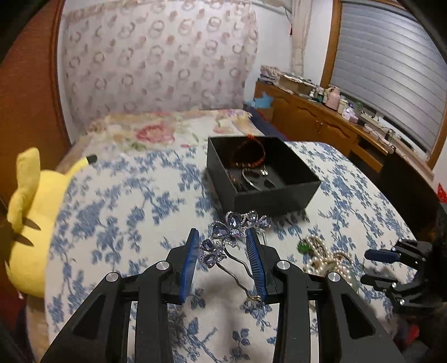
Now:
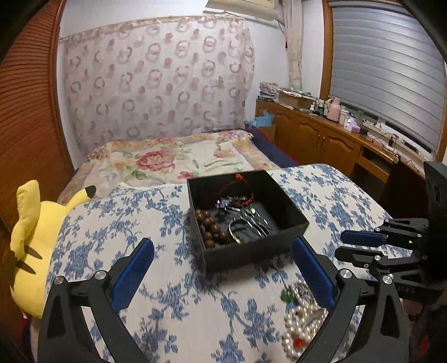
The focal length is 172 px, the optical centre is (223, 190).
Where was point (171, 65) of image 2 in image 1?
[173, 43]
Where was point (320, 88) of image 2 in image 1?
[322, 76]
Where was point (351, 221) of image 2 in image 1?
[350, 193]
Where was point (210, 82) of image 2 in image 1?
[211, 61]
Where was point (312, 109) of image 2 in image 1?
[311, 96]
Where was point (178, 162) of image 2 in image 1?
[178, 135]
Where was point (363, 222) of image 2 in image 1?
[361, 196]
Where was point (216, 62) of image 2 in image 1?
[218, 42]
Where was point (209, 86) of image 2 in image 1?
[210, 65]
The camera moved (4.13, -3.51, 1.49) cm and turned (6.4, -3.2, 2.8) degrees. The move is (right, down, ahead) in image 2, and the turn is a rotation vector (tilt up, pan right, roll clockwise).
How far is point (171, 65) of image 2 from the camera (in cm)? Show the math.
Match in image 1: (173, 43)
Lens distortion: too large to triangulate
Estimated depth ≈ 146.8 cm
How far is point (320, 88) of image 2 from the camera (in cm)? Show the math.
Match in image 1: (322, 76)
Lens distortion: too large to triangulate
Estimated depth ≈ 149.1 cm
